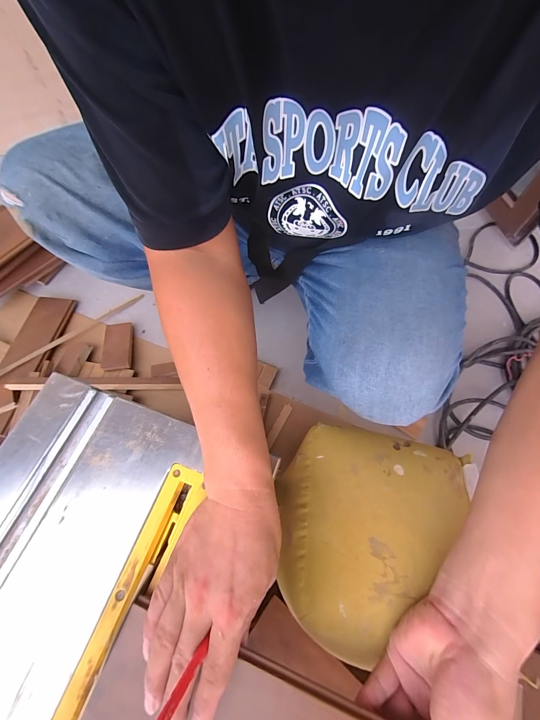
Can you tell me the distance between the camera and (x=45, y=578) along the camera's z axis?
0.921 feet

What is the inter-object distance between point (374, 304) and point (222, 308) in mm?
148

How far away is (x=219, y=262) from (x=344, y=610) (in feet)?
1.19

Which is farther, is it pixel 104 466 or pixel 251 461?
pixel 104 466

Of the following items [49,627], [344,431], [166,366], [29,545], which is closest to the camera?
[49,627]

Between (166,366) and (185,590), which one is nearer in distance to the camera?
(185,590)

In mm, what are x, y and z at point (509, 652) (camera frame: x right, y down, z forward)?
(172, 210, 212)

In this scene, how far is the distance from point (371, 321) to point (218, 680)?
1.023 feet

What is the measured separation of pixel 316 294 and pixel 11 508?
408mm

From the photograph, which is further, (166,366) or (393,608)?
(166,366)

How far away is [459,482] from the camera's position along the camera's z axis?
1.166 feet

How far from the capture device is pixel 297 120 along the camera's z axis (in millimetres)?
224

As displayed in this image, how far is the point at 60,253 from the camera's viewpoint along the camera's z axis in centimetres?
40.9

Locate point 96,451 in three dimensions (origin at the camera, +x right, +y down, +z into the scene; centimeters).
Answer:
(-19.2, 10.1, 32.8)

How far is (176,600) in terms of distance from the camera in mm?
236

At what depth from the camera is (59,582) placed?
28.1 cm

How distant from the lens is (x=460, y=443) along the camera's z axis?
62.3 centimetres

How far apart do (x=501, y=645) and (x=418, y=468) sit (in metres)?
0.16

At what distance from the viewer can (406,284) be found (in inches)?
11.85

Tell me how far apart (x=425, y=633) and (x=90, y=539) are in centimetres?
31.3

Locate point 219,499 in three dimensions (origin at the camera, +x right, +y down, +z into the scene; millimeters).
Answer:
(-44, 122, 258)

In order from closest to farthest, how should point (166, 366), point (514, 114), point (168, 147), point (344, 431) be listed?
1. point (514, 114)
2. point (168, 147)
3. point (344, 431)
4. point (166, 366)

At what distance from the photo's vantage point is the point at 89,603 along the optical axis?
0.27m
